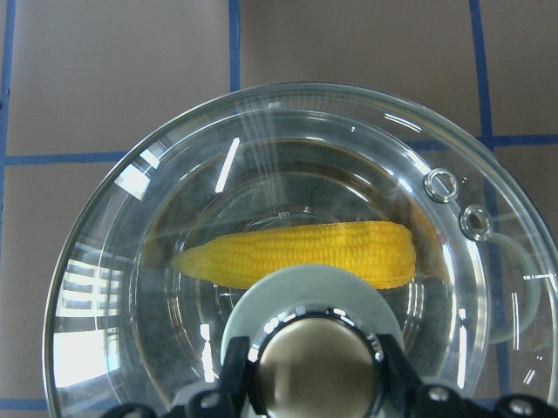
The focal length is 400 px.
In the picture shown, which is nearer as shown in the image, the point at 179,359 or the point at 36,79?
the point at 179,359

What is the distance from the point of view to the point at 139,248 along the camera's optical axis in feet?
0.736

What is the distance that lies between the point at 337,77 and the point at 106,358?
12.31 inches

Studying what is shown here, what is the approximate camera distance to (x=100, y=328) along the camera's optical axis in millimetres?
210

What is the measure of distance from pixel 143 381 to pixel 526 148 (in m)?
0.374

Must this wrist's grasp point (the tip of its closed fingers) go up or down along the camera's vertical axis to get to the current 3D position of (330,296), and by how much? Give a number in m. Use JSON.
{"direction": "up", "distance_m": 0.025}

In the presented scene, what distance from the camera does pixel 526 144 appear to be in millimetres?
378

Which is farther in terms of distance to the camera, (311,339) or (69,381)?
(69,381)

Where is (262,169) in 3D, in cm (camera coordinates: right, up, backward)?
(-1.3, 2.2, -24.4)

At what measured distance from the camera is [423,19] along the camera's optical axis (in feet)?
1.303

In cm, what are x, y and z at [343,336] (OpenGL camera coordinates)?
(2.0, -4.3, -13.3)

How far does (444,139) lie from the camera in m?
0.206

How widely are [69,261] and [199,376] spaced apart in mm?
100

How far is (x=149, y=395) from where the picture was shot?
0.719 feet

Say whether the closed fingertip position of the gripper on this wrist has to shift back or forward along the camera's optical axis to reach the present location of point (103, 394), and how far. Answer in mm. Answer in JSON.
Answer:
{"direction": "forward", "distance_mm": 44}

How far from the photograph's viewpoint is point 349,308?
0.154m

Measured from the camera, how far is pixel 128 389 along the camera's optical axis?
213 millimetres

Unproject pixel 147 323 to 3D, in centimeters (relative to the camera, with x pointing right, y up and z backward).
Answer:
(-7.7, -6.7, -22.8)

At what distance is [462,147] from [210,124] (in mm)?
131

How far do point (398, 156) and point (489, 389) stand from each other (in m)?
0.259

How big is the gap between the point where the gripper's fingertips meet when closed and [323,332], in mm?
32

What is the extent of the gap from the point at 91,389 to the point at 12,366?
0.256 metres

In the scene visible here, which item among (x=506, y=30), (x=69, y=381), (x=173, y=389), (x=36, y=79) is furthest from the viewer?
(x=36, y=79)

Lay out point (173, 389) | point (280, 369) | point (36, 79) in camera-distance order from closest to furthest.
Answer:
point (280, 369) → point (173, 389) → point (36, 79)

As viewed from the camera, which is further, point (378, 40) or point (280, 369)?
point (378, 40)

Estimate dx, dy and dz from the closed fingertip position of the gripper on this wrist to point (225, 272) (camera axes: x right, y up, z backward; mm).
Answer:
(-49, 17, -103)

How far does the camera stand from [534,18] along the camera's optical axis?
391 millimetres
